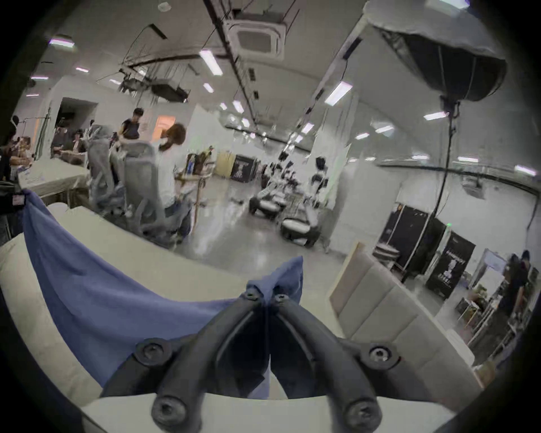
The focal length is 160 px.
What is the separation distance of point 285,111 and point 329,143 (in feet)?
9.222

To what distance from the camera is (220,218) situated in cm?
279.0

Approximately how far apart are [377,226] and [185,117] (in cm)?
716.2

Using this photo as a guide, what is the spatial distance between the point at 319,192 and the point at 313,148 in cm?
309.1

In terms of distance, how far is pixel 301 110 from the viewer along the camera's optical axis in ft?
19.171

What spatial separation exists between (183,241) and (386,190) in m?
3.308

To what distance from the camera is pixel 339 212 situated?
2.742 meters

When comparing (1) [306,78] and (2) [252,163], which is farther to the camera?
(2) [252,163]

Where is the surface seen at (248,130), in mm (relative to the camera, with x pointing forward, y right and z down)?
(6547, -1014, -3879)

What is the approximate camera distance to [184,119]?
4979 mm

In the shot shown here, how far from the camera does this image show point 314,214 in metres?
2.802

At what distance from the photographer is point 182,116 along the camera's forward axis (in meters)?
4.937

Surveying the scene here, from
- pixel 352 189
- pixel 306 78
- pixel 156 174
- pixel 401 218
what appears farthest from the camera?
pixel 306 78

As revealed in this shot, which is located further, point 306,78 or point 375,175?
point 306,78

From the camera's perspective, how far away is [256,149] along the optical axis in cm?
663.7

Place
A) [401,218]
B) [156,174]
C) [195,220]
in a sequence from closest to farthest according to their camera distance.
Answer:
[156,174]
[195,220]
[401,218]

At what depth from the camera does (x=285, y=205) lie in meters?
4.144

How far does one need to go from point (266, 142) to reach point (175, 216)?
6.434 m

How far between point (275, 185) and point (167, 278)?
3.194 meters

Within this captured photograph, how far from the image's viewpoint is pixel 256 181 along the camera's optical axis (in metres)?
6.782

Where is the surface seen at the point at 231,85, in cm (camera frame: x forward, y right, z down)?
(481.9, -154.6, -513.4)

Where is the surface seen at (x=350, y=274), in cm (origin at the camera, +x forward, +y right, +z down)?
(70.8, 39.9, 29.2)

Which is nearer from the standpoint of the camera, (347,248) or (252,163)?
(347,248)
